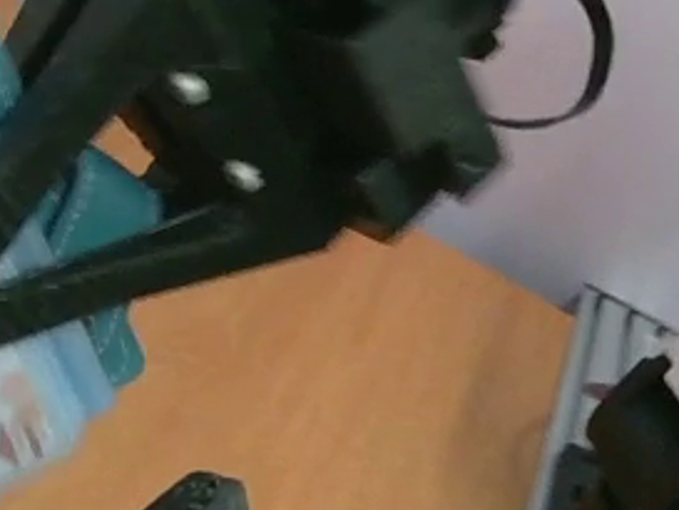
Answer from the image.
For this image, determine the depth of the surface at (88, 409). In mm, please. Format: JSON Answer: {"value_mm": 207}
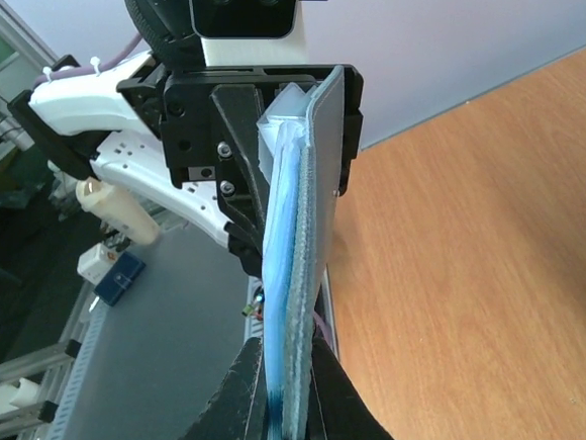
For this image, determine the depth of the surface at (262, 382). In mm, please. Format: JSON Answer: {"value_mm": 69}
